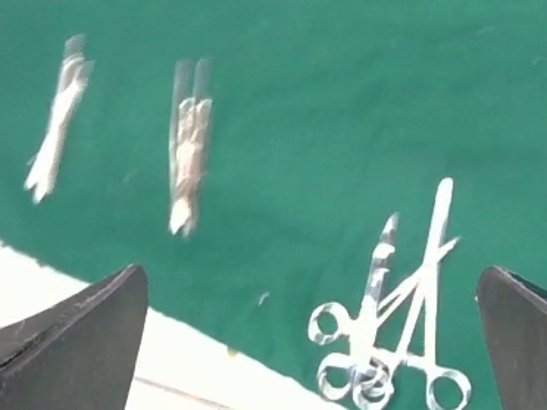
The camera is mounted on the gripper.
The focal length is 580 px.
the scissors at pixel x=406, y=341/point x=134, y=146 farther from lens = point x=134, y=146
camera-to-point x=394, y=141 distance (millimeters) = 403
point x=190, y=134 camera depth (millimeters) = 482
camera-to-point x=287, y=250 distance (millimeters) = 441
